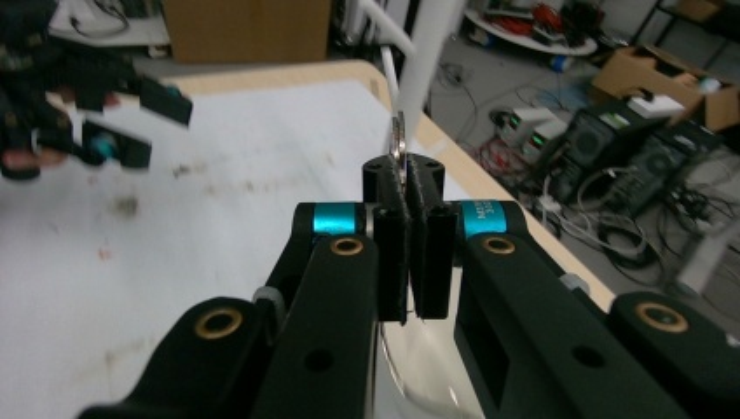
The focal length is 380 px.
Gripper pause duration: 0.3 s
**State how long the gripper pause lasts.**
0.3 s

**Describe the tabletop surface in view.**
A stained white surface with a wooden edge

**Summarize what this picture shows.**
A black robotic gripper with blue bands holds a thin metallic object over a stained white table, with another gripper at the left and cables and electronics on the floor behind.

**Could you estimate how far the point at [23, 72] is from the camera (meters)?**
0.240 meters.

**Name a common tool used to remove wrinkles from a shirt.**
A clothes iron

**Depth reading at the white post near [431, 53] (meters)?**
0.244 meters.

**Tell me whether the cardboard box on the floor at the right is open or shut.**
The cardboard box is open.

